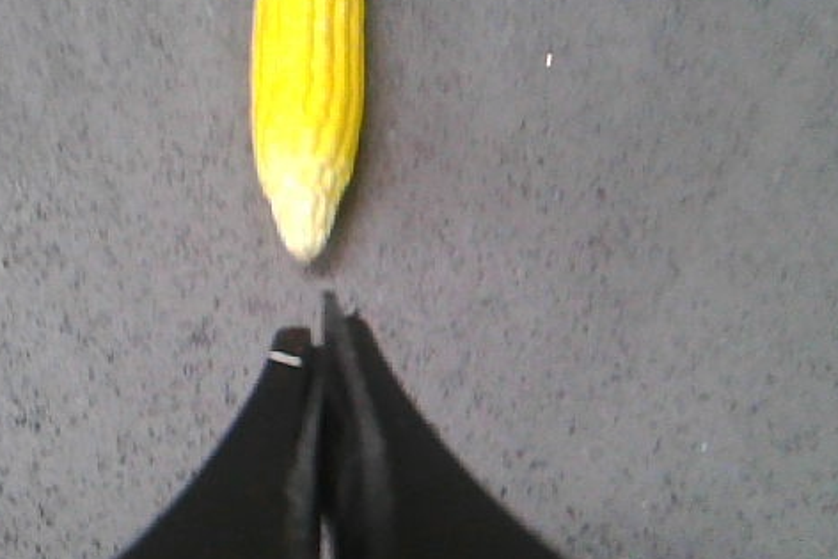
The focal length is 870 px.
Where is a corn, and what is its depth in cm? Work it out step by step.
Position in the image: (306, 64)
Endpoints: (251, 85), (363, 85)
Span in the image = 363 - 251 = 112 px
Real span ~ 4.5 cm
Depth = focal length * real span / span in the image = 870 * 4.5 / 112 = 35.0 cm
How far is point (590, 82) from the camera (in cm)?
39.6
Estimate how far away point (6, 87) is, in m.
0.397
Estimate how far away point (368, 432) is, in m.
0.085
